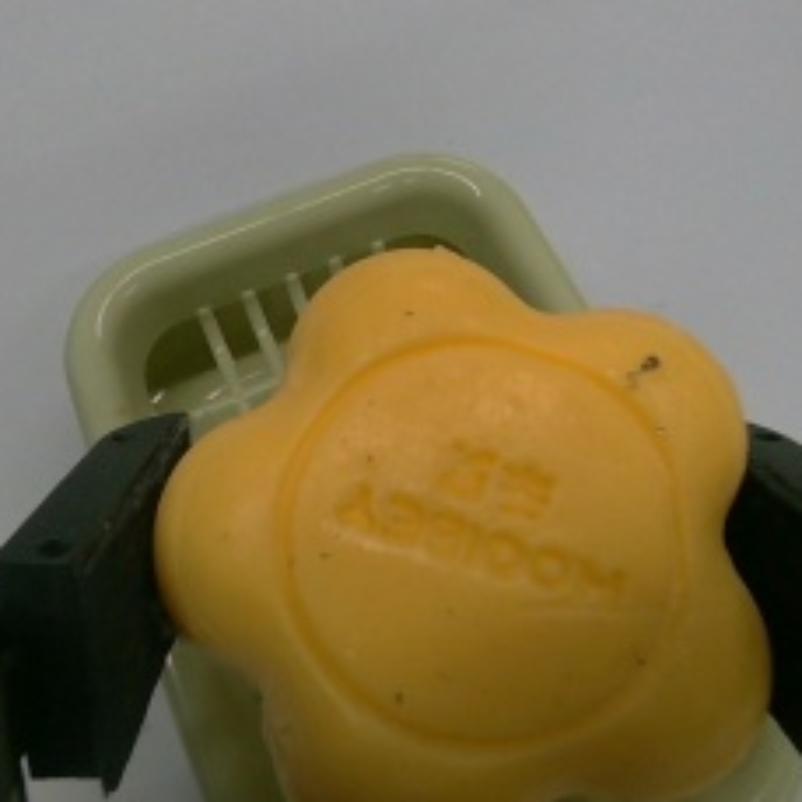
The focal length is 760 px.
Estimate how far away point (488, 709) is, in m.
0.065
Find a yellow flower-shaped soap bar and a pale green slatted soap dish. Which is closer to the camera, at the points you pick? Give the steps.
Yellow flower-shaped soap bar: pixel (443, 558), depth ≈ 6.7 cm
Pale green slatted soap dish: pixel (187, 316), depth ≈ 13.8 cm
Compare the depths: 6.7 < 13.8
Closer to the camera: yellow flower-shaped soap bar
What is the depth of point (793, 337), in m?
0.157
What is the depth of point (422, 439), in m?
0.068
